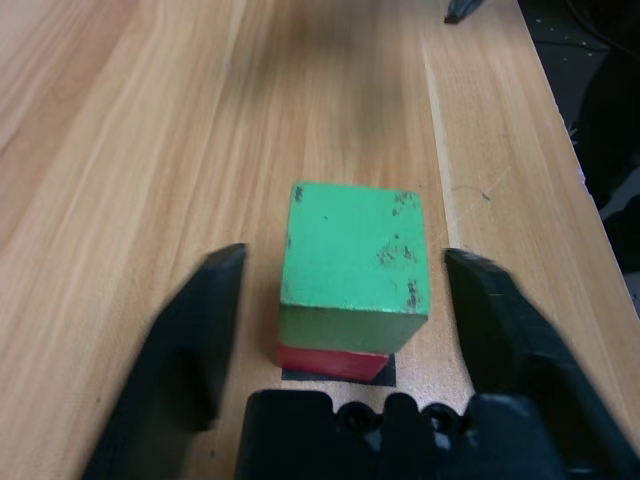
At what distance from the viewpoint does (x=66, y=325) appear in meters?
0.172

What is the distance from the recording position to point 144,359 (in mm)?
77

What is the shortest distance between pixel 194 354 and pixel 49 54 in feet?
0.959

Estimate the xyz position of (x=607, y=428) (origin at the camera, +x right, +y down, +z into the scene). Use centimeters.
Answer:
(4.9, 3.2, 6.7)

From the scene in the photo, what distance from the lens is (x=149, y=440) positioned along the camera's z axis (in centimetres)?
6.8

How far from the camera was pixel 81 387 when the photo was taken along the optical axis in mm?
159

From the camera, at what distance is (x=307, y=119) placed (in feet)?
0.820

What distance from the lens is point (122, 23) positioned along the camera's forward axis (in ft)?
0.964

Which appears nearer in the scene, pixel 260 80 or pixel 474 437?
pixel 474 437

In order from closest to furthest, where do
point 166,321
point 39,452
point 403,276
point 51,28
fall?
point 166,321 → point 403,276 → point 39,452 → point 51,28

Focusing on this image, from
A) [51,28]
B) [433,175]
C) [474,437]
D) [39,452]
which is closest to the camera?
[474,437]

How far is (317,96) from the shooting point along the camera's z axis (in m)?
0.262

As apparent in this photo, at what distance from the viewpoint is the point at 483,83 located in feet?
0.919

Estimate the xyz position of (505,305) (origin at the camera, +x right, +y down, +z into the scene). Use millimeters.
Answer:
(45, 15, 95)

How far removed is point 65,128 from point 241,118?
0.105 metres

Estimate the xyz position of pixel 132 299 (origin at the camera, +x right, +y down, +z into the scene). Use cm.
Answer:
(-8.6, 2.5, 18.1)

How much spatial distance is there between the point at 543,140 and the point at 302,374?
21.3 cm

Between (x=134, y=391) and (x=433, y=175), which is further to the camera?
(x=433, y=175)

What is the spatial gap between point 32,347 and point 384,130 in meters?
0.217

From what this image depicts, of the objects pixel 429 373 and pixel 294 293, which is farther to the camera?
pixel 429 373

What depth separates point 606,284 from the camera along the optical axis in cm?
20.0

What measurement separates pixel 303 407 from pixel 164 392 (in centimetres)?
2.8
